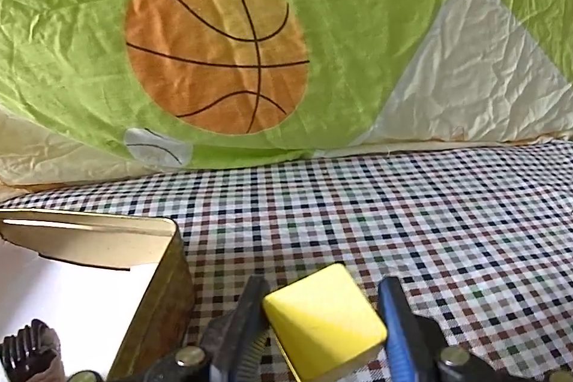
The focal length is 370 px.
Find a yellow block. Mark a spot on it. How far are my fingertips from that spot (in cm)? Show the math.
Where the fingertips would meet: pixel (321, 290), depth ~ 13.1 cm
Yellow block: pixel (327, 330), depth ~ 9.8 cm
Forward = object depth - fingertip depth = 9.8 - 13.1 = -3.3 cm
Right of the fingertips ~ 0.2 cm
Down from the fingertips ~ 0.3 cm
Distance = sqrt(forward**2 + right**2 + down**2) = sqrt((-3.3)**2 + 0.2**2 + 0.3**2) = 3.3 cm
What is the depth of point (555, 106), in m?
0.411
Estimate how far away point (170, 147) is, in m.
0.320
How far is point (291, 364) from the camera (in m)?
0.094
